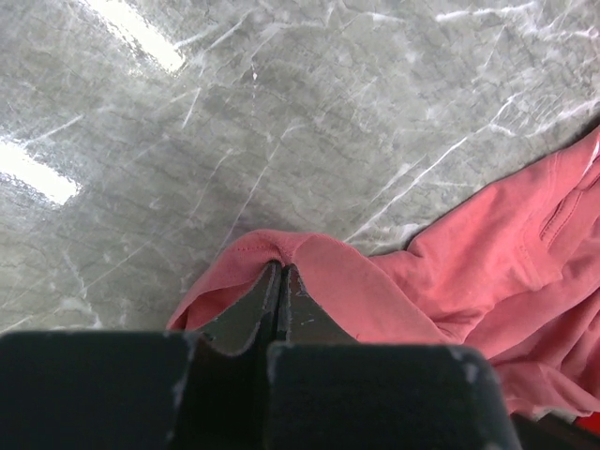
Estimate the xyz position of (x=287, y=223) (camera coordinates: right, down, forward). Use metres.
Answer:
(-0.006, -0.002, 0.212)

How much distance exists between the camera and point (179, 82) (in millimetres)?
167

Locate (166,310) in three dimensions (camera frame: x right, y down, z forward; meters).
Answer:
(-0.072, 0.045, 0.198)

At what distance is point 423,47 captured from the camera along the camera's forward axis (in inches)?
8.36

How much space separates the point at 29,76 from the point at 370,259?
197 millimetres

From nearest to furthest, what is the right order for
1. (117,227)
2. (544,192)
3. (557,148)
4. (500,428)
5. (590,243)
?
(500,428) → (117,227) → (544,192) → (557,148) → (590,243)

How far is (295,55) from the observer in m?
0.184

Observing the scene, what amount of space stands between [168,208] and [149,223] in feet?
0.038

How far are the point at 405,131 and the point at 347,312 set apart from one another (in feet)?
0.383

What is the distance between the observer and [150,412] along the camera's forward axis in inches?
1.16

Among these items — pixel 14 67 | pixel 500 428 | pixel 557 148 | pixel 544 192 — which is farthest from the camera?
pixel 557 148

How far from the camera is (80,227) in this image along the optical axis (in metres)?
0.168

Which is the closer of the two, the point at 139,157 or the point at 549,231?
the point at 139,157

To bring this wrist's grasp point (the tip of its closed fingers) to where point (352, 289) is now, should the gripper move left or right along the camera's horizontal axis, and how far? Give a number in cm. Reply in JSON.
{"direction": "right", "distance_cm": 3.8}

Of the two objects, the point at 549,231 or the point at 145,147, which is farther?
the point at 549,231

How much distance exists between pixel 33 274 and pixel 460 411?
0.192 meters

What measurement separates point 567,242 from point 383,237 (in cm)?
17.7

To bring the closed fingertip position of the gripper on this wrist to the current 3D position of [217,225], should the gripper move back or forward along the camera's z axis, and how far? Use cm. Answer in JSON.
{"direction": "forward", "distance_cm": 4.6}

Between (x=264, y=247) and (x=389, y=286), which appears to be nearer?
(x=264, y=247)

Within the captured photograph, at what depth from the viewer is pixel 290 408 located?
30mm

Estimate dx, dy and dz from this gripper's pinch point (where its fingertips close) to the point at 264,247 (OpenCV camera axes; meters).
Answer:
(-0.009, -0.008, 0.018)

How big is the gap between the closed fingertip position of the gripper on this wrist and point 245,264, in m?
0.026

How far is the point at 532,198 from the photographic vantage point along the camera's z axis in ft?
0.870

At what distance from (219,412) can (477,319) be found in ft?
0.908

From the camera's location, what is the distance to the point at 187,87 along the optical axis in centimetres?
16.9

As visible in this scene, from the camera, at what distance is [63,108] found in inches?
5.99

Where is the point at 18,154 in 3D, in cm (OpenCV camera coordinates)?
(-11.7, -3.0, 15.1)
